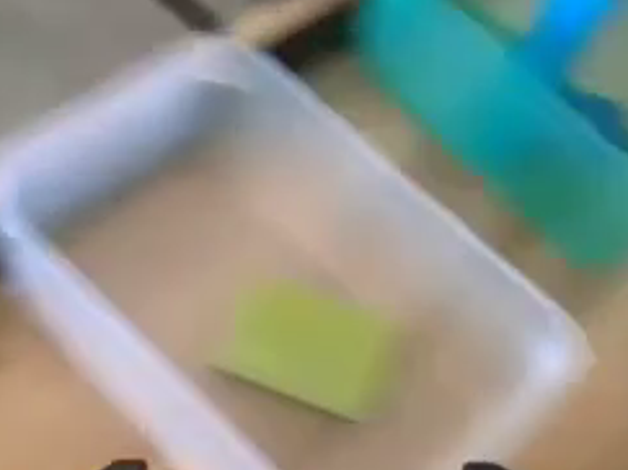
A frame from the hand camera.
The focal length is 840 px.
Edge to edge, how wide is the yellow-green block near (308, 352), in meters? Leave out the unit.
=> 0.044
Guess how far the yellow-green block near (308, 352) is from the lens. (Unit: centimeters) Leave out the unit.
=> 31.6
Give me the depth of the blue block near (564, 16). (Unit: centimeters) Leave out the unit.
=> 40.1
